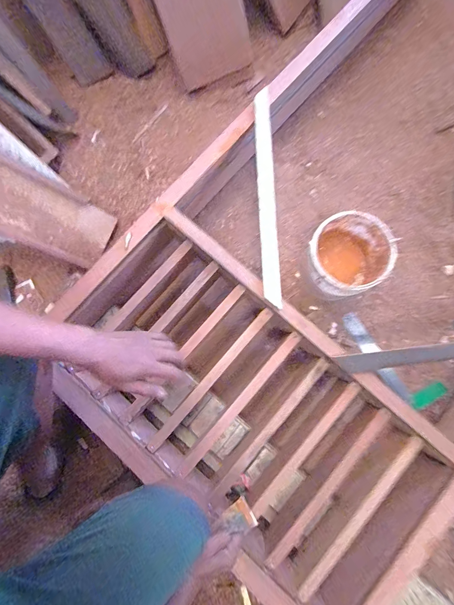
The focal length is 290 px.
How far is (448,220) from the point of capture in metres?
0.877

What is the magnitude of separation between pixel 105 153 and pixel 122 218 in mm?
252

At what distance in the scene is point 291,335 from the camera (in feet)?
2.172

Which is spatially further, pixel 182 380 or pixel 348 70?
pixel 348 70

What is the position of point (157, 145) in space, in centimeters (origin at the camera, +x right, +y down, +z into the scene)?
(-22.2, -50.6, 93.0)

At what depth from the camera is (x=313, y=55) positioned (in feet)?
2.497

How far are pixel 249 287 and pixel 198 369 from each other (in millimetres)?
300

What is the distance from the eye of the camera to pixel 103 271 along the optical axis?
68.3 centimetres

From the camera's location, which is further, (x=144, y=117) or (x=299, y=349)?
(x=144, y=117)

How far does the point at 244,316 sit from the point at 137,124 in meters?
0.712

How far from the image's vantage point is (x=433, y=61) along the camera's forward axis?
38.23 inches

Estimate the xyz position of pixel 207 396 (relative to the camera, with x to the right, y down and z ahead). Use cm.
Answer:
(-4.9, 24.1, 76.5)

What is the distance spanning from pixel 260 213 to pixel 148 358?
0.419 metres

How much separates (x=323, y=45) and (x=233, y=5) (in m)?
0.403

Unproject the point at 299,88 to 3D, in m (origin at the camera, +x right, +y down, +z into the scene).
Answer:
(0.200, -0.593, 0.787)

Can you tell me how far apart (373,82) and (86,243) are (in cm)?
106.3

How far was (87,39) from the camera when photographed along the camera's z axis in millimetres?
948

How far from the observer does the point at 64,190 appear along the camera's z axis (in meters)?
0.790

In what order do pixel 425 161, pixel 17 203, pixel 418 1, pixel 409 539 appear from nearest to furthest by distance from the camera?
pixel 409 539
pixel 17 203
pixel 425 161
pixel 418 1

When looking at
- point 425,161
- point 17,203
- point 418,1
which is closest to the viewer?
point 17,203

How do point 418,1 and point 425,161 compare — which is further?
point 418,1

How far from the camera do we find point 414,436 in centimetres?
62.9

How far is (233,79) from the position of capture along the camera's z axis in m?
0.928
